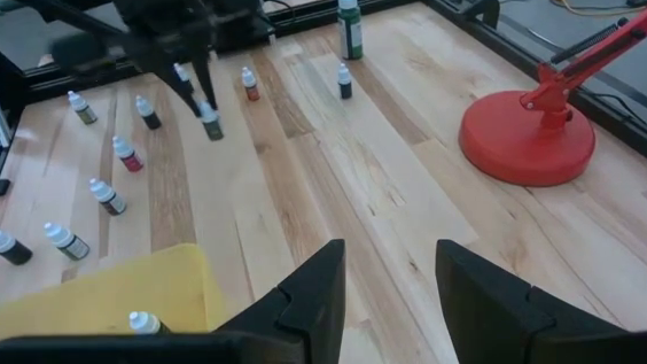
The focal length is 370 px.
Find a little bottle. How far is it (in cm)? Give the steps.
Position in the image: (72, 246)
Endpoints: (45, 226), (85, 256)
Apparent span = √((85 − 45)² + (256 − 226)²) = 50 px
Actual span ≈ 4.8 cm
Distance = focal length × actual span ÷ apparent span = 370 × 4.8 ÷ 50 = 35.5 cm
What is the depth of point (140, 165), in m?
0.471
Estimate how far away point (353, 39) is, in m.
0.590
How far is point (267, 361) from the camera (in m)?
0.041
